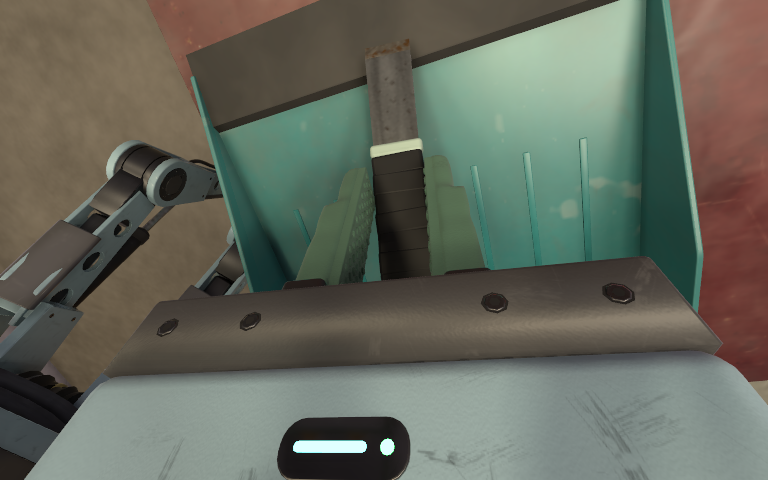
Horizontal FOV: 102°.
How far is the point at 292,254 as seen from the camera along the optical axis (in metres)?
0.232

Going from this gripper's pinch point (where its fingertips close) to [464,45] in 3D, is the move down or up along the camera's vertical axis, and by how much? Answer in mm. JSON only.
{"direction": "up", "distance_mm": 73}

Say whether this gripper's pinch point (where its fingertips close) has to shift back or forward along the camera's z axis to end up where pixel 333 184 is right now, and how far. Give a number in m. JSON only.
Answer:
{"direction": "forward", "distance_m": 0.056}

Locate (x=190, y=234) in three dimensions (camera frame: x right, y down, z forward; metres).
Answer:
(-0.707, -0.020, 1.152)

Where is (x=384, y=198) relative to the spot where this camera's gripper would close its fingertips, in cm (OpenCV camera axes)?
(-0.7, 0.8, 0.1)

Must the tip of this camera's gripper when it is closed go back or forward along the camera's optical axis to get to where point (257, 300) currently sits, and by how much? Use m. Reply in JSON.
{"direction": "back", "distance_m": 0.078}

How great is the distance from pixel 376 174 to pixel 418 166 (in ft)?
0.068

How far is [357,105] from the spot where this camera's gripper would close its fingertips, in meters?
0.065

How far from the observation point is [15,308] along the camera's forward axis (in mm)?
437

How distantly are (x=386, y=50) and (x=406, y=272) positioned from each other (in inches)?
4.61

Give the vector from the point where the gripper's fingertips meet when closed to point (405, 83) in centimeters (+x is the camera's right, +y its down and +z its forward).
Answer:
(0.4, -5.1, 1.0)

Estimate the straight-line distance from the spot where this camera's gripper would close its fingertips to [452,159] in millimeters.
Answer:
56

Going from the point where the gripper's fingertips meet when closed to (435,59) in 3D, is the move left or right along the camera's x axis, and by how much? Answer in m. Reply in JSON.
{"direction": "right", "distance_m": 0.021}

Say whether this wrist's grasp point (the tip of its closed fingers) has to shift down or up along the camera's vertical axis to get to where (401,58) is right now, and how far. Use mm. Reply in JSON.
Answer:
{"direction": "up", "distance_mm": 66}

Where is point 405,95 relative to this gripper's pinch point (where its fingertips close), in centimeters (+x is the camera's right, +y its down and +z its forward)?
(0.4, -4.5, 0.9)

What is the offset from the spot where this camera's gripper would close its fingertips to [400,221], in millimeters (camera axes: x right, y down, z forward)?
(1, 19, -2)

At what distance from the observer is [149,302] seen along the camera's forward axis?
1316mm

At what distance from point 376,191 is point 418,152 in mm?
27

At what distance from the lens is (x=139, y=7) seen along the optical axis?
0.871 metres

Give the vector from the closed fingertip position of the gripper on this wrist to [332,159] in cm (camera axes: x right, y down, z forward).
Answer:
(-3.9, -2.3, 4.9)
